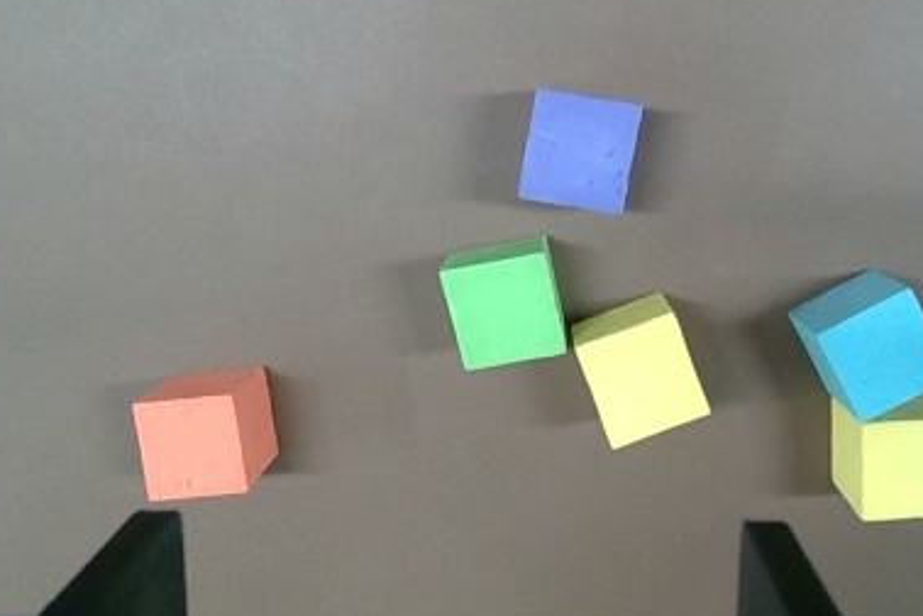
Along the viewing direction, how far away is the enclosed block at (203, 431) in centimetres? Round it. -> 54 centimetres
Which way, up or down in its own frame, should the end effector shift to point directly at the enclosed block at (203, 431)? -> down
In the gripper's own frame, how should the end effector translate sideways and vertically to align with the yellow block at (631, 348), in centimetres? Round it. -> right: 7 centimetres, then down: 5 centimetres
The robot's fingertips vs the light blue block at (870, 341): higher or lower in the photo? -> lower
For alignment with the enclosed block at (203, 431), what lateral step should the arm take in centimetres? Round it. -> left: 17 centimetres
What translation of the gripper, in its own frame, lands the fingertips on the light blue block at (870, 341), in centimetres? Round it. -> right: 20 centimetres, then down: 4 centimetres, then forward: 36 centimetres
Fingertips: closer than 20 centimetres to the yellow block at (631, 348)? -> no
